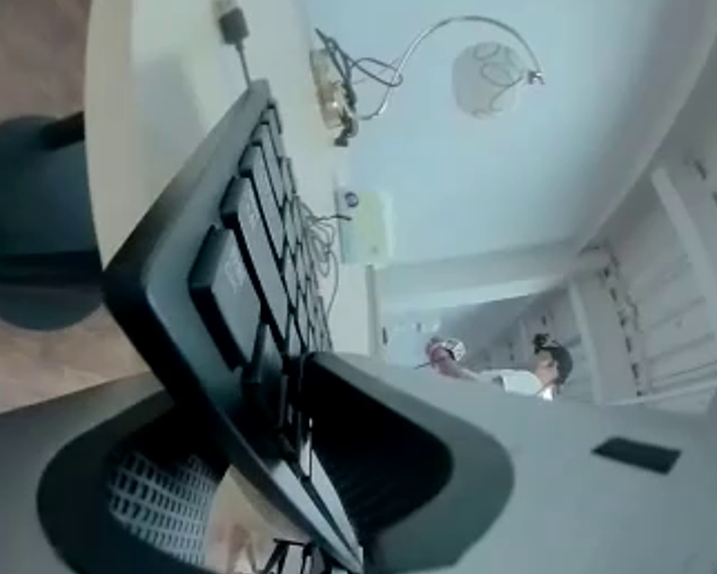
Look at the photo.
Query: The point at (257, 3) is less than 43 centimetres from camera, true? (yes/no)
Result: yes
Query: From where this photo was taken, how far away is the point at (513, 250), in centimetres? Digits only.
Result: 307.6
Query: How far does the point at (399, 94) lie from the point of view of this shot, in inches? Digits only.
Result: 53.0
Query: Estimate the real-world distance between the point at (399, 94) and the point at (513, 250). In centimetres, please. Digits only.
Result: 217.3
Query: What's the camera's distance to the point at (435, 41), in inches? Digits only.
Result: 43.3
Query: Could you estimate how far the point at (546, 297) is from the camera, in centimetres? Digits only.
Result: 426.2
